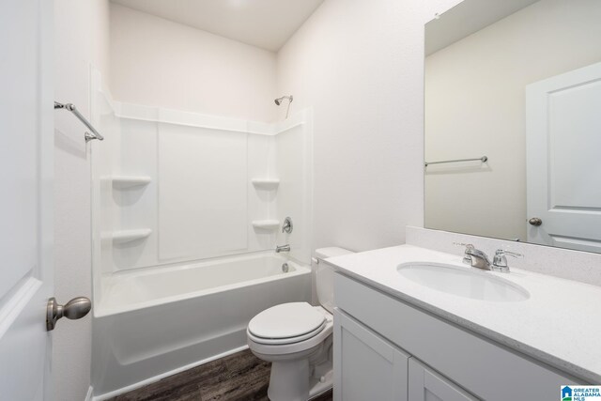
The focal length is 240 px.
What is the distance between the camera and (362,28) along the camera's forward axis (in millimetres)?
1596

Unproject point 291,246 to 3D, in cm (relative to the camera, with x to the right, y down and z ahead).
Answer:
(-9, 46, 239)

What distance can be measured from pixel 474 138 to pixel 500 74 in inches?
10.6

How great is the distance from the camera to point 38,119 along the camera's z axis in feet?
1.51

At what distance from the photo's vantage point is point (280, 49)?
2662 mm

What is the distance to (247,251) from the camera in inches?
101

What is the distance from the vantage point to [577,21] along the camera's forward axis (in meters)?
0.83

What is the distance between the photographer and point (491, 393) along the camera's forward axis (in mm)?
563

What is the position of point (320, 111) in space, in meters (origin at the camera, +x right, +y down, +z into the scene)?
(0.17, -0.75, 2.01)

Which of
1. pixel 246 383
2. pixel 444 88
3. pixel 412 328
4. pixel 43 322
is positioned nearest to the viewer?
pixel 43 322

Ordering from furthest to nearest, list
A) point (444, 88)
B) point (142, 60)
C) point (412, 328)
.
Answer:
1. point (142, 60)
2. point (444, 88)
3. point (412, 328)

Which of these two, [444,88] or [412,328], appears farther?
[444,88]

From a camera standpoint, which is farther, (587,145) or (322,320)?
(322,320)

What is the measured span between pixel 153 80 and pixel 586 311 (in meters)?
2.91

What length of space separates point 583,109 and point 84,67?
2180 millimetres

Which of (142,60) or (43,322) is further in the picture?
(142,60)

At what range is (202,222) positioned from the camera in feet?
7.64

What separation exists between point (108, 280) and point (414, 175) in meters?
2.24

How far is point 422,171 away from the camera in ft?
4.18

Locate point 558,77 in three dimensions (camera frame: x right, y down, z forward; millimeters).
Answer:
(925, -441, 859)

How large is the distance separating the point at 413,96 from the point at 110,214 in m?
2.25

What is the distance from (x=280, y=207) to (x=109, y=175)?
1490 mm

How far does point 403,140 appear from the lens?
4.46ft
